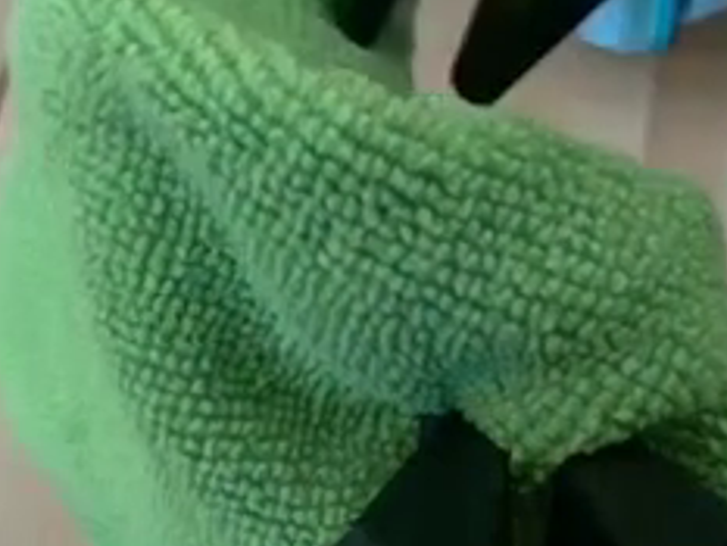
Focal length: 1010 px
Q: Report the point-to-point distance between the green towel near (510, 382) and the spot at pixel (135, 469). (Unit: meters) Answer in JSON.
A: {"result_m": 0.045}
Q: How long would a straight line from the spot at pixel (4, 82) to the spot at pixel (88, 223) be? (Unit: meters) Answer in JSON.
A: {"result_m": 0.262}
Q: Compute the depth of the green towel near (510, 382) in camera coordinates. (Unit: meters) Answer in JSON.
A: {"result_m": 0.093}
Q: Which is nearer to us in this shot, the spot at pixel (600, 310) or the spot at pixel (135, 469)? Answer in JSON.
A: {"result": "spot at pixel (600, 310)"}
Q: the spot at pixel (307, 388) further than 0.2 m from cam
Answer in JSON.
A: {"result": false}
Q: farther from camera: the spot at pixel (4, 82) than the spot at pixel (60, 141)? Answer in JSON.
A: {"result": true}
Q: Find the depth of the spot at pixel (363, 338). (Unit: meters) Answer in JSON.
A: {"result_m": 0.095}
